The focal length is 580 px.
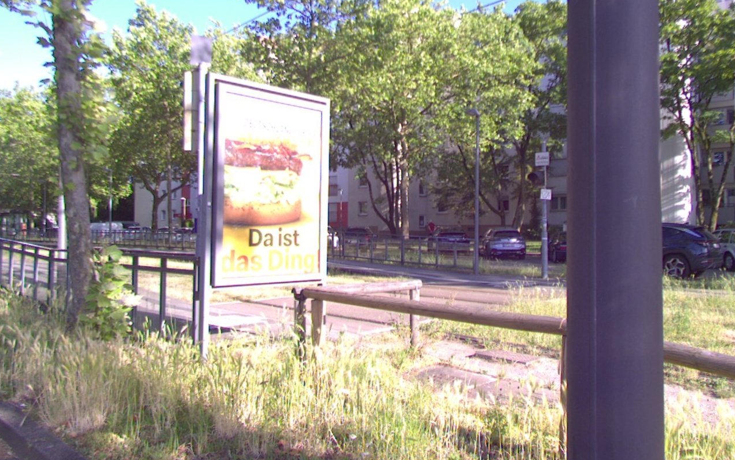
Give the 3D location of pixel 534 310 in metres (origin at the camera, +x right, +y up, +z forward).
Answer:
(2.63, -1.23, 8.97)

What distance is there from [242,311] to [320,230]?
13.1ft

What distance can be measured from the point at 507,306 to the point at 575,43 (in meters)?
8.68

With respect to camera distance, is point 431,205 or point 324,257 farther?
point 431,205

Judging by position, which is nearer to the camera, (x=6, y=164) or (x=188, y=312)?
(x=188, y=312)

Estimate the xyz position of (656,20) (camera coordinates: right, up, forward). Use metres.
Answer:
(0.93, 0.66, 1.80)

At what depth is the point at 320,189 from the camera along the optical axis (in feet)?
20.5

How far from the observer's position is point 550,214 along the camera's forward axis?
45.7 meters

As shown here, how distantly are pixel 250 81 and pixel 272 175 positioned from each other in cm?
91

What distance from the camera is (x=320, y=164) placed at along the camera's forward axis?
20.4 ft

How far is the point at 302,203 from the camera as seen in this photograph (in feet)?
19.9

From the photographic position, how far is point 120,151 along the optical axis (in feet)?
142

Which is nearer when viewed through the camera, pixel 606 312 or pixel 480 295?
pixel 606 312

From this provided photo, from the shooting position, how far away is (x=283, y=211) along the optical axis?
5.92 m

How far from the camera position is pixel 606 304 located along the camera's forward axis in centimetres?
1008

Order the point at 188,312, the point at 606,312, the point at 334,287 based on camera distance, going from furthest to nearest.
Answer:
the point at 188,312
the point at 606,312
the point at 334,287

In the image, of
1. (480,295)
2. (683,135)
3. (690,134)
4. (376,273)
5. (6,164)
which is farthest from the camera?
(6,164)

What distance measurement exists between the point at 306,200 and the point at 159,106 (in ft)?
101

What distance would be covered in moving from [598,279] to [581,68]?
13.1 m

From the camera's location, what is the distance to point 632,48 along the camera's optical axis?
1871mm

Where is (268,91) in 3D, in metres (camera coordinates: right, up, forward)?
(-0.99, 1.36, 5.88)

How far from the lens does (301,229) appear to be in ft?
20.0

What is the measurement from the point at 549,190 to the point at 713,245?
27893 mm
